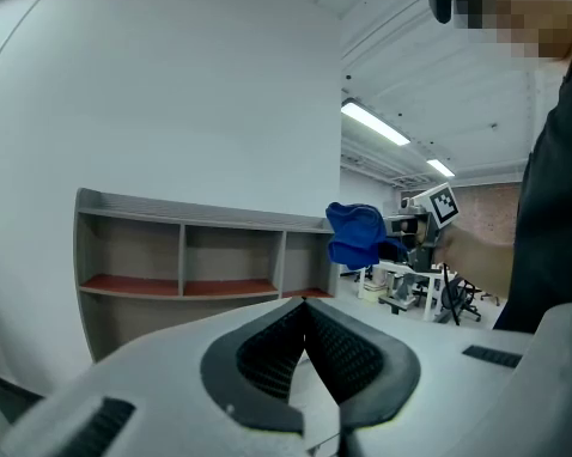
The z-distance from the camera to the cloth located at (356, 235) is 11.8 inches.
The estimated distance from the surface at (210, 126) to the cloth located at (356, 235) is 25.5 inches.
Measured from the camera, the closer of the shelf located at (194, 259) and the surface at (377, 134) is the shelf located at (194, 259).
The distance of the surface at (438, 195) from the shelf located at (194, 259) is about 27.9 inches.
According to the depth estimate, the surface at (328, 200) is 33.6 inches from the camera.
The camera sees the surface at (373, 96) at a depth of 62.5 inches.
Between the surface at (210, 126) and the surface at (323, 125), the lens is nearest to the surface at (210, 126).
